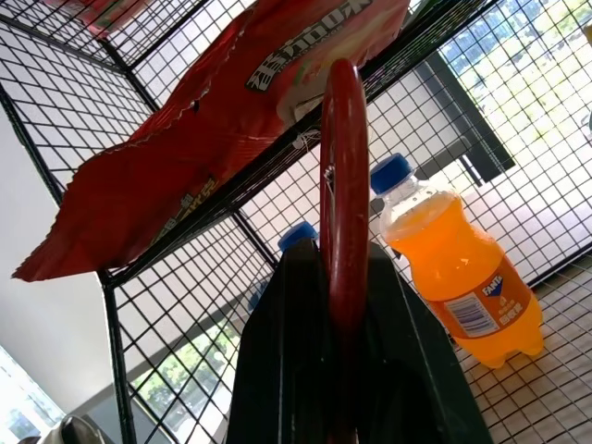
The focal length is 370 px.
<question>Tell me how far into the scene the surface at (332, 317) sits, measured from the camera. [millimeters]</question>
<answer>Approx. 63 millimeters.</answer>
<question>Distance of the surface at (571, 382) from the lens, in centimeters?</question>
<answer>Approx. 20.6 centimeters.</answer>
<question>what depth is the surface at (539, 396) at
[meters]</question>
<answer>Approx. 0.211 meters.</answer>
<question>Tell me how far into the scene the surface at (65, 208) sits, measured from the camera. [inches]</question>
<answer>Approx. 4.5 inches.</answer>
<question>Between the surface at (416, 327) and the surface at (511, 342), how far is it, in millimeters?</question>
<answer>Approx. 209 millimeters.</answer>
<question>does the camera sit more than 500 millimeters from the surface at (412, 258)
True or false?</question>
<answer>False.</answer>
